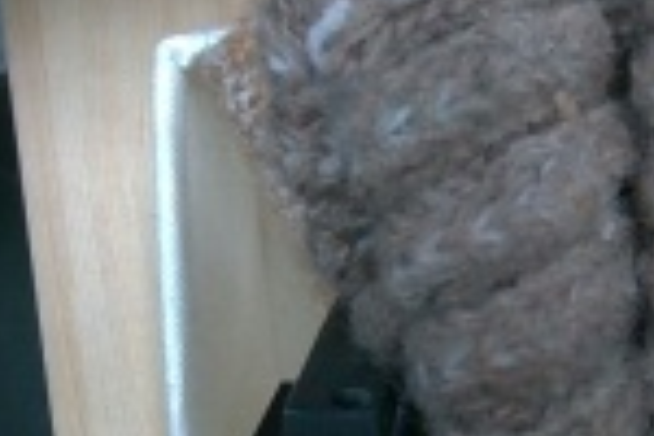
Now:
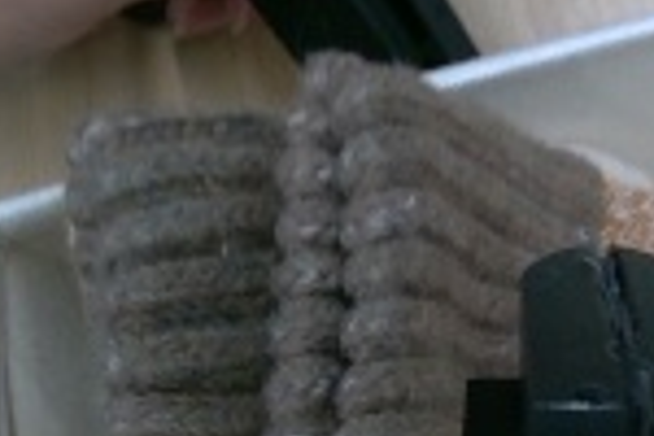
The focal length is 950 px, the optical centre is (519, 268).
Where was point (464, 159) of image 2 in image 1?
moved
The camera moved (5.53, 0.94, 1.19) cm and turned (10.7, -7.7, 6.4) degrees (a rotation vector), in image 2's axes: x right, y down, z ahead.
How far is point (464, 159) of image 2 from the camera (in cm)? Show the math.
In image 1: it moved, so can't triangulate
Depth by eye ≈ 14.7 cm
